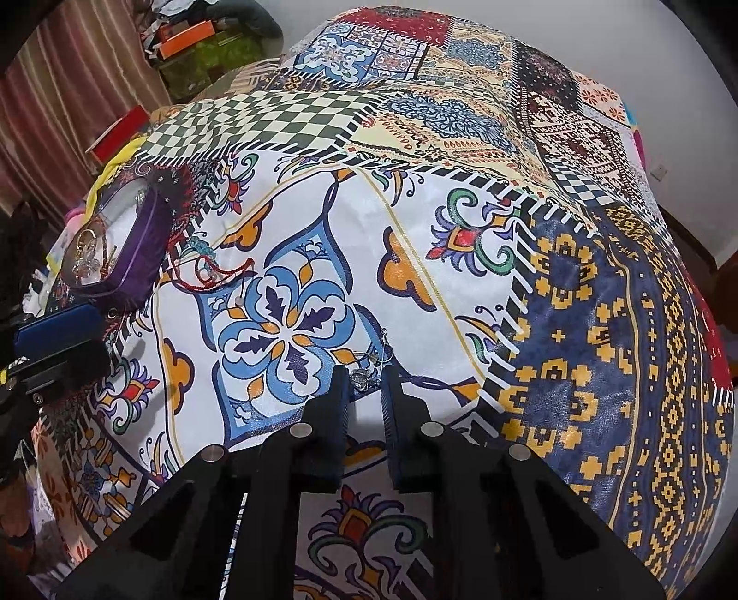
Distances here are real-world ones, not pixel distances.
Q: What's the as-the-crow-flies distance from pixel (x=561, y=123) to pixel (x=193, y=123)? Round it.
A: 21 inches
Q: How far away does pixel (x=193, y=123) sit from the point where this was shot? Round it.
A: 8 inches
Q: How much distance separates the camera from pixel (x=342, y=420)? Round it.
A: 3 inches
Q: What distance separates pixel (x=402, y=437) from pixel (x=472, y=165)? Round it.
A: 6 inches
